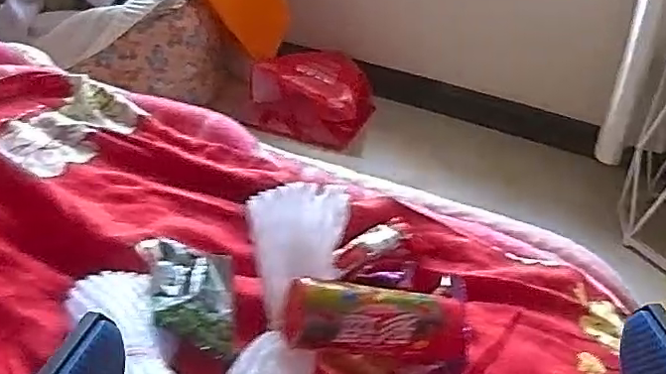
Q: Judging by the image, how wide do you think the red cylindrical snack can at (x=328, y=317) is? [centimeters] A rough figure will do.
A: Around 3 centimeters
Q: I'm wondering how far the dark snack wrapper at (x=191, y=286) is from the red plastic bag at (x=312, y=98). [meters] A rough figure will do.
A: Around 1.26 meters
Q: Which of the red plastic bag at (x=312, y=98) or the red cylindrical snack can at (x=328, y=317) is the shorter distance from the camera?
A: The red cylindrical snack can
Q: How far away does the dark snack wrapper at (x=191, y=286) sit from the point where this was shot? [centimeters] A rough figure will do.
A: Around 31 centimeters
